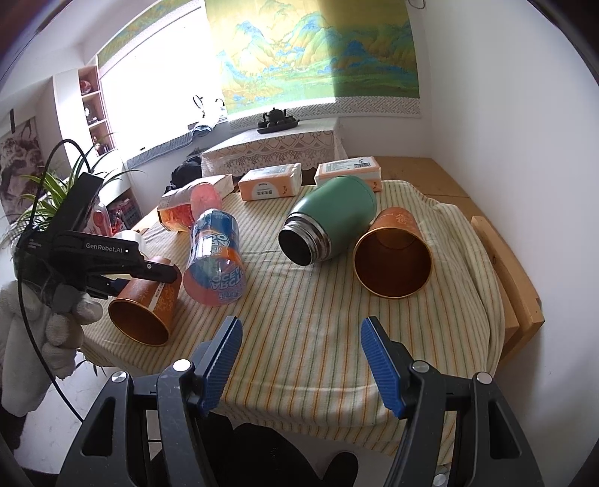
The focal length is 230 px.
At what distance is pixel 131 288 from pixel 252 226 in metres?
0.223

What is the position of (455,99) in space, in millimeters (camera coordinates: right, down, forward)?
(875, -911, 849)

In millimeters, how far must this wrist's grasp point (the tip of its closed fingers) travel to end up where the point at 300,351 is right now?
75

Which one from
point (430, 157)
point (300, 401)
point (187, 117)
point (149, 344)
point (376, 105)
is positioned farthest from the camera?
point (187, 117)

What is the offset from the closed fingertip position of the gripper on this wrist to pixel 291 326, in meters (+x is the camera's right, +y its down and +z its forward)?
(-0.010, 0.026, 0.084)

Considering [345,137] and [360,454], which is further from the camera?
[345,137]

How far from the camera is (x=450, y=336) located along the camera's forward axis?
163 millimetres

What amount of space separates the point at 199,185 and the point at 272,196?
0.478ft

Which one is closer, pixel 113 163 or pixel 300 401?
pixel 300 401

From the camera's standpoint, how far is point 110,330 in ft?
0.751

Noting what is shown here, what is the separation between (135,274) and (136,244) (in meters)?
0.038

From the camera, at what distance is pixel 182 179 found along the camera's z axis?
4.512 ft

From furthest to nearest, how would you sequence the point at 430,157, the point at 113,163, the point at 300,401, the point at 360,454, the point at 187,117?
the point at 187,117
the point at 113,163
the point at 430,157
the point at 360,454
the point at 300,401

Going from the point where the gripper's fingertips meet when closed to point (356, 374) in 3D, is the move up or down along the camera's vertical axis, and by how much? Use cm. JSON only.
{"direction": "down", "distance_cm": 5.5}

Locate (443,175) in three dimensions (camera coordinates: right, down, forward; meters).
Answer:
(0.913, -0.536, 1.202)

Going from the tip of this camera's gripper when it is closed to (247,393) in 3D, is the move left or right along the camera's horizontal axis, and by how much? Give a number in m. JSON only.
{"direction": "left", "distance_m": 0.045}

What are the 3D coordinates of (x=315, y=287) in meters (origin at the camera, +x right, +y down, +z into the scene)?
(0.015, 0.030, 0.247)

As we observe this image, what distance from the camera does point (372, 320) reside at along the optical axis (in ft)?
0.349

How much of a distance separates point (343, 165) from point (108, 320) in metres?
0.469

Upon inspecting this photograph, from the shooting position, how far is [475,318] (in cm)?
17.6

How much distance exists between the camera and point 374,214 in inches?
11.11

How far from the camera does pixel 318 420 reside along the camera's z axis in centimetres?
14.5

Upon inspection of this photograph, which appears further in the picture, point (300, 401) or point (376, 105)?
point (376, 105)

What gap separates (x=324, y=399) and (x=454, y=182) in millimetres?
1443

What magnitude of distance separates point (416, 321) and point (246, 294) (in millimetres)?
179

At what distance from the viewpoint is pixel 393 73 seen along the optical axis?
3.684 feet

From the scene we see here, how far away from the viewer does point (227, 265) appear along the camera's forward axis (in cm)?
21.9
